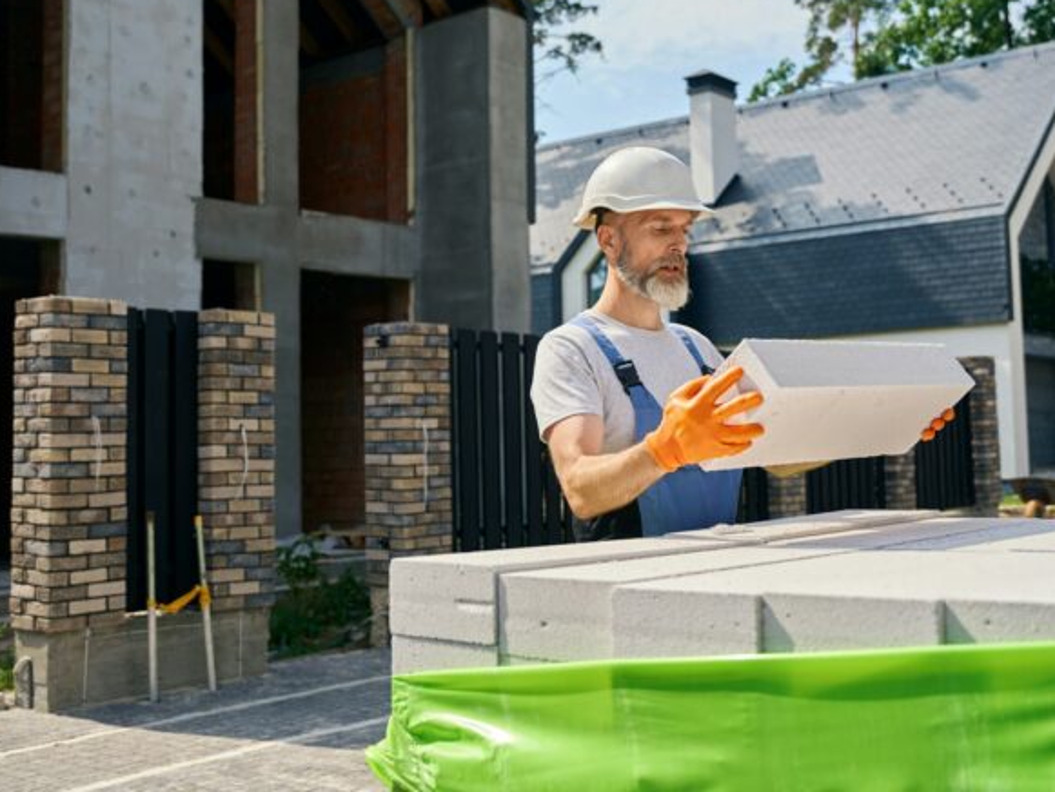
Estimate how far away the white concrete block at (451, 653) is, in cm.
299.4
